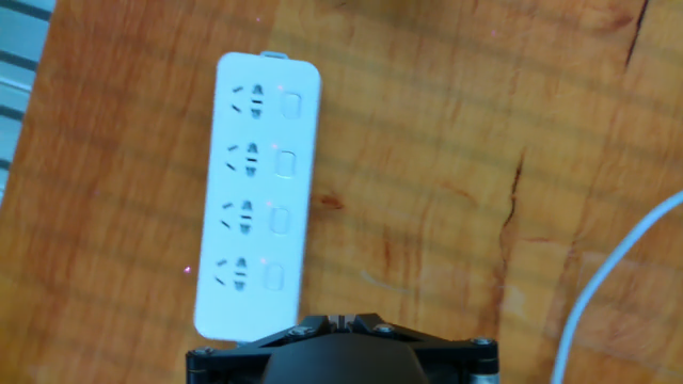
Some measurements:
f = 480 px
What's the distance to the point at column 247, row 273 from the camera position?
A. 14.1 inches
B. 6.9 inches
A
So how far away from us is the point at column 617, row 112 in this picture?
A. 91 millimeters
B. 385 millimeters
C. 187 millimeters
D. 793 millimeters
B
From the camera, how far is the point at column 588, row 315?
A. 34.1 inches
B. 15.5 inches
B
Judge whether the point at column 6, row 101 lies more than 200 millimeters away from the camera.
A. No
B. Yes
B
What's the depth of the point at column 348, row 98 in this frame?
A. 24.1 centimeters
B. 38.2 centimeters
B
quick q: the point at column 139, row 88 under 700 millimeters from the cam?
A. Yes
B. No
A
